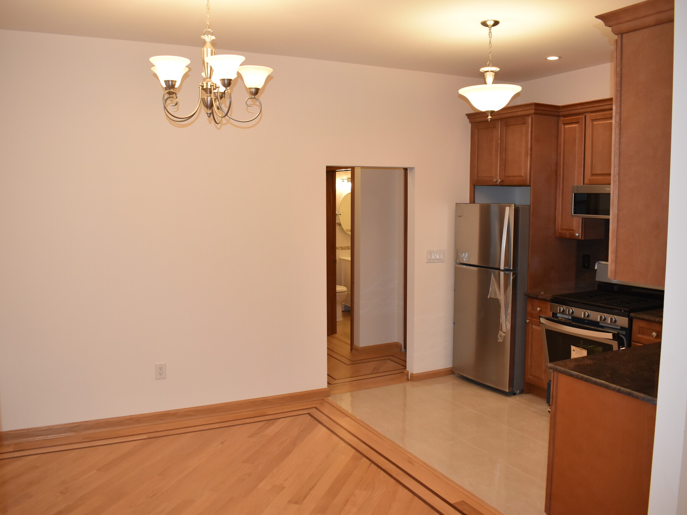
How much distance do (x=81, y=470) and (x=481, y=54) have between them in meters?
3.95

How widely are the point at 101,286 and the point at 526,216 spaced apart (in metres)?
3.34

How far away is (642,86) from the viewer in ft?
7.37

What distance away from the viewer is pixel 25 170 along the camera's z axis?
369 cm

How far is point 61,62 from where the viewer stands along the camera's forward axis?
372 cm

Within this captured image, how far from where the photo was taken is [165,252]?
407 cm

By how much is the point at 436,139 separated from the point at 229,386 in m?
2.76

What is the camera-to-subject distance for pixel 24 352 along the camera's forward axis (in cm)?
378

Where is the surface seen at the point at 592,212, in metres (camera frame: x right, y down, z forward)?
(1.93, -0.35, 4.26)

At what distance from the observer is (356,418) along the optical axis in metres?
4.19

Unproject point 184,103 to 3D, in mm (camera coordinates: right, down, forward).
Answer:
(-1154, -1117, 4039)

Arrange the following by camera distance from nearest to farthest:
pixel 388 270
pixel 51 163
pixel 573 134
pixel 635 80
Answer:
pixel 635 80 → pixel 51 163 → pixel 573 134 → pixel 388 270

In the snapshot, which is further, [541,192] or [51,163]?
[541,192]

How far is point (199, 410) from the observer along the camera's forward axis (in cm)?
423

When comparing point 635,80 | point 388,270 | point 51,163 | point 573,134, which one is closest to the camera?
point 635,80

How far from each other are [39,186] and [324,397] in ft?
8.72

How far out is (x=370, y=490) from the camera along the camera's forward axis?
10.3ft

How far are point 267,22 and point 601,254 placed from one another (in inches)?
129

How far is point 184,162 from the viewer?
4.07m

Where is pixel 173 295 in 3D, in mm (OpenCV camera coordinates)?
(-1255, 280, 4123)

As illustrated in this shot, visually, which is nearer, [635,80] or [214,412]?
[635,80]

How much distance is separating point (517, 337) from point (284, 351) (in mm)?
1973

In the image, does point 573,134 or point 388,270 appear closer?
point 573,134
